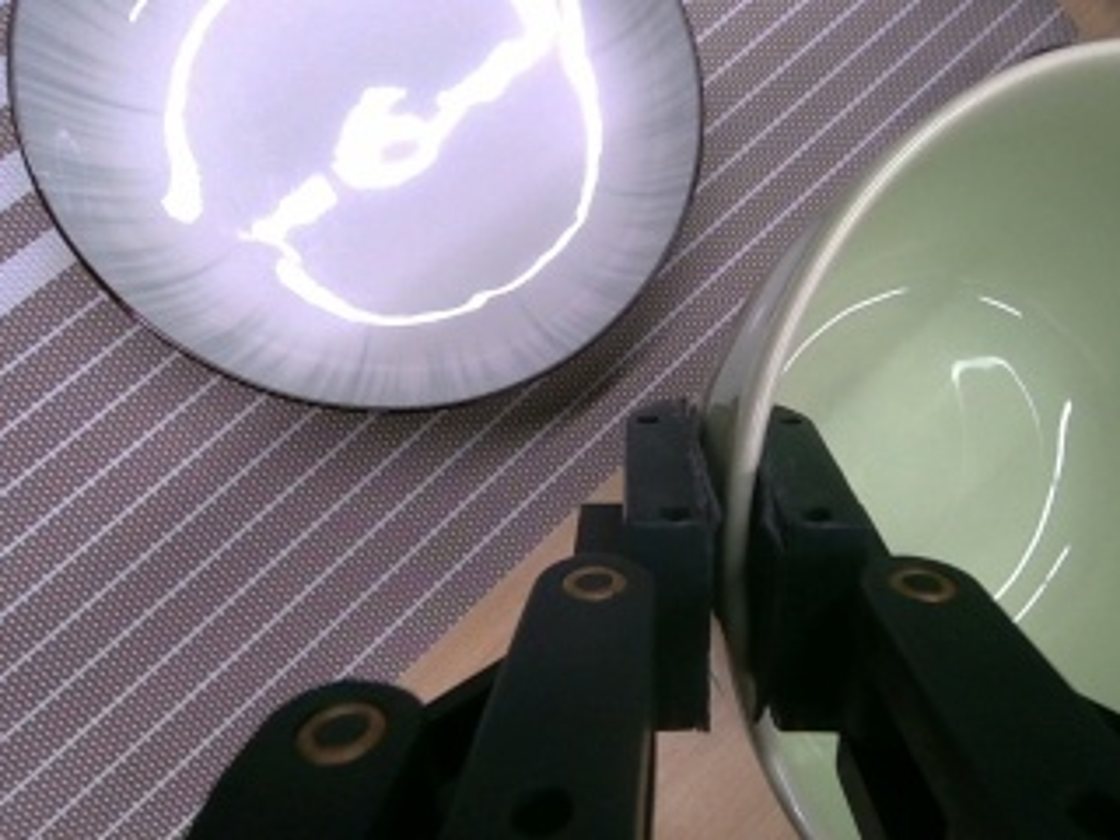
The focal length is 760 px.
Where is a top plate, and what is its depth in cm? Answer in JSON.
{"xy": [365, 187], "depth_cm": 22.9}
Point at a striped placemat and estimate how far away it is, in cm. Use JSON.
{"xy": [190, 544], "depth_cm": 21.9}
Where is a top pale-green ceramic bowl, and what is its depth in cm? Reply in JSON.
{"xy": [1062, 330], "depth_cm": 17.0}
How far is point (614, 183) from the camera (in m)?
0.238
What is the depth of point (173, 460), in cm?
22.0
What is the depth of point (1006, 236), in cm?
15.8
